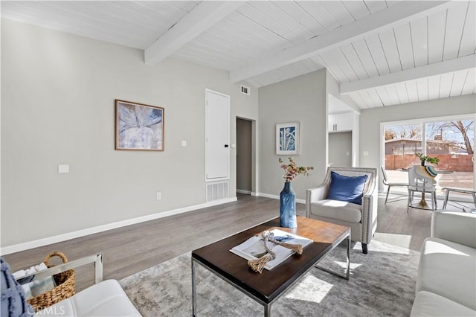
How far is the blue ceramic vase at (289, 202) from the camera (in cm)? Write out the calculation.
Edges: (288, 181), (288, 228)
Real size ≈ 40.3 cm
Apparent size = 228 - 181 = 47 px
Focal length ≈ 210 px
Distance = focal length * real size / apparent size = 210 * 40.3 / 47 = 180.1 cm
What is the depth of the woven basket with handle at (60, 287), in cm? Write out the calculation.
Edges: (51, 252), (51, 305)
Real size ≈ 32.3 cm
Apparent size = 305 - 252 = 53 px
Distance = focal length * real size / apparent size = 210 * 32.3 / 53 = 128.0 cm
